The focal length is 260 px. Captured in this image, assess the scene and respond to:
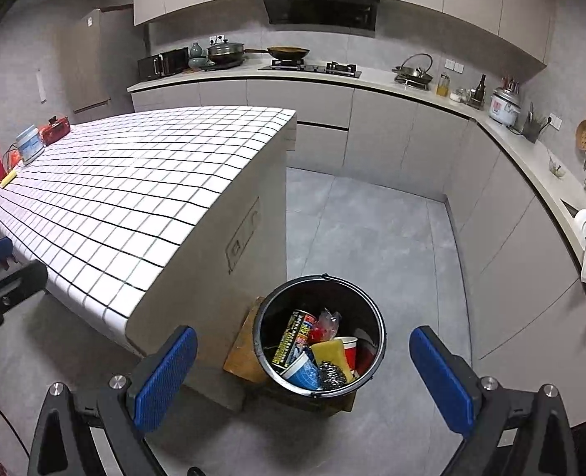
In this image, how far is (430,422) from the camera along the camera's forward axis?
768mm

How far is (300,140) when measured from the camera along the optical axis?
6.088 feet

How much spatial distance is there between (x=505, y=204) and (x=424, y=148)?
821mm

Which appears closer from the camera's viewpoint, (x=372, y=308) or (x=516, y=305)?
(x=372, y=308)

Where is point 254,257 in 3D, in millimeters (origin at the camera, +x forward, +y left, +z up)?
(697, 107, -53)

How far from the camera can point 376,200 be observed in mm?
1795

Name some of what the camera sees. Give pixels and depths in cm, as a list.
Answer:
- white-tiled counter [132, 184]: 40.2 cm
- black bucket [366, 300]: 46.8 cm
- wooden stool [243, 351]: 62.9 cm
- yellow sponge [327, 350]: 48.2 cm

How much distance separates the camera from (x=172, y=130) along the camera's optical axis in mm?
583

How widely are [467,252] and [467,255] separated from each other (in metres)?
0.016

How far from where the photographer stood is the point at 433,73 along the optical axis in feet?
5.115

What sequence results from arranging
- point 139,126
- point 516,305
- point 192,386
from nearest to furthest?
1. point 192,386
2. point 139,126
3. point 516,305

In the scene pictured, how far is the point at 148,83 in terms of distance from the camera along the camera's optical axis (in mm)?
1762

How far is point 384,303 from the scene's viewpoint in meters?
1.208

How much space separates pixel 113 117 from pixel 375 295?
1.501 m

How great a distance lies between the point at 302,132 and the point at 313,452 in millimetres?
1938

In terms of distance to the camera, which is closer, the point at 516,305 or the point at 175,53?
the point at 516,305

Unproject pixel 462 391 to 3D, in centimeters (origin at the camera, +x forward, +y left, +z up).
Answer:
(5.7, -5.4, -4.8)

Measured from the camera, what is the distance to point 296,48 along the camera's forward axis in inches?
63.47
